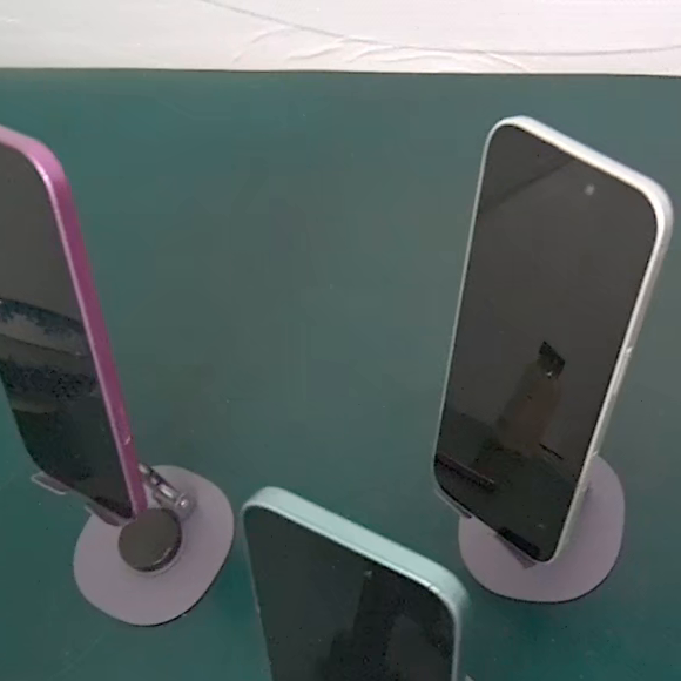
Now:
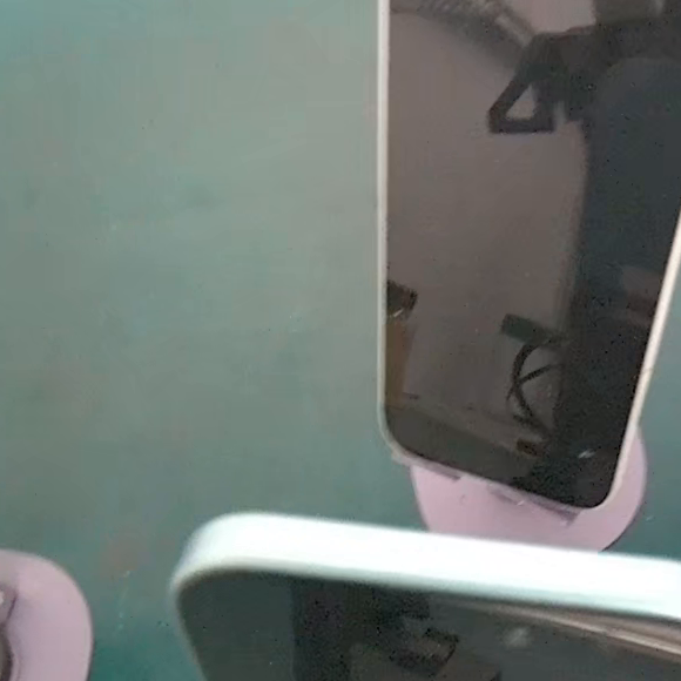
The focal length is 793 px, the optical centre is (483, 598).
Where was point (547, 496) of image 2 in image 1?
[518, 546]
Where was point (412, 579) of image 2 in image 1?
[331, 530]
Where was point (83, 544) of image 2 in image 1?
[244, 486]
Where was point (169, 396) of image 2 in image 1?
[327, 408]
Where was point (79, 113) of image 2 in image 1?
[334, 205]
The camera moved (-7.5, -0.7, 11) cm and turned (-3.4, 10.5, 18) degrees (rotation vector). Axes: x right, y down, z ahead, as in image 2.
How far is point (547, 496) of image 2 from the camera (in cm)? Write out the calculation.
Match in image 1: (518, 546)
Lens distortion: small
Corrected for the turn = (518, 546) rotated by (3.4, -10.5, -18) degrees = (348, 513)
Parallax in x = 348 - 547 = -199 px
Pixels from centre = 348 - 483 = -135 px
Depth = (focal length * move right - pixels from centre * move ahead) / parallax = (793 * (-7.5) - (-135) * 11) / (-199) = (-5947.5 - (-1485)) / (-199) = -4462.5 / (-199) = 22.4 cm
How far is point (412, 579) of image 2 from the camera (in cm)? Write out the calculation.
Match in image 1: (331, 530)
Lens distortion: small
Corrected for the turn = (331, 530) rotated by (3.4, -10.5, -18) degrees = (152, 555)
Parallax in x = 152 - 412 = -260 px
Pixels from centre = 152 - 483 = -331 px
Depth = (focal length * move right - pixels from centre * move ahead) / parallax = (793 * (-7.5) - (-331) * 11) / (-260) = (-5947.5 - (-3641)) / (-260) = -2306.5 / (-260) = 8.9 cm
